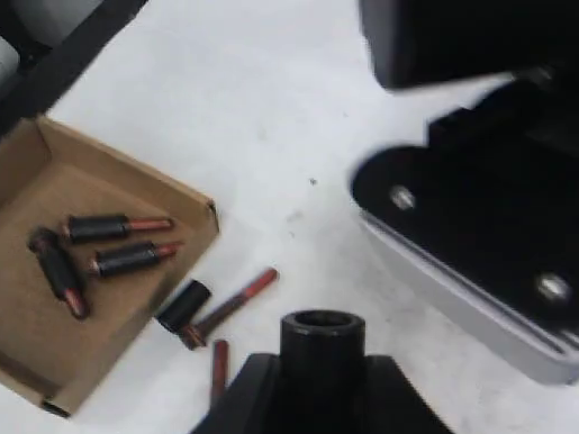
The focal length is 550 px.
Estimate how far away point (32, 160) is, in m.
0.405
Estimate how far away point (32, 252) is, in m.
0.384
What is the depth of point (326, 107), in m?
0.443
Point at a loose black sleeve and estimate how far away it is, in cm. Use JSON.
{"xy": [183, 305], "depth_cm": 35.0}
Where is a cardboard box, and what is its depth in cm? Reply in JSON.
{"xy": [21, 213], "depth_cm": 39.9}
